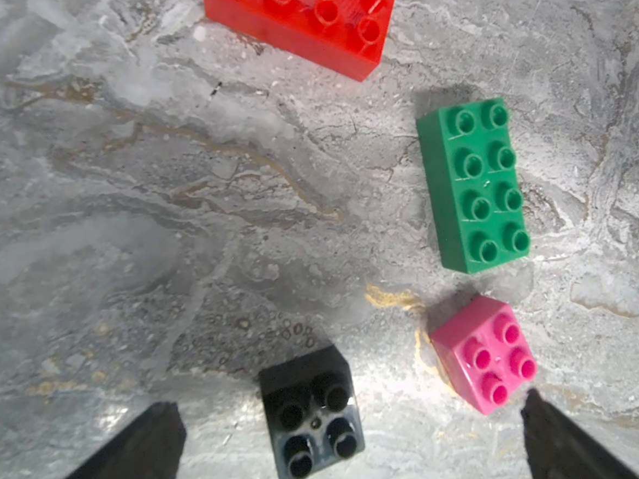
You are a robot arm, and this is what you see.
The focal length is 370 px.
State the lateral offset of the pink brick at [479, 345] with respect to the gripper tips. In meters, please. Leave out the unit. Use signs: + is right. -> 0.050
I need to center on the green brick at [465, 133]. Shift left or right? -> right
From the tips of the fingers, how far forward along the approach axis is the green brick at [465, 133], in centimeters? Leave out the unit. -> 7.8
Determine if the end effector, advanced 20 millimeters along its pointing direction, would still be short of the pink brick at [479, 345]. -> yes
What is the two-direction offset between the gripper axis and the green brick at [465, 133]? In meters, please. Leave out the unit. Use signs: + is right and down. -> [0.043, -0.051]
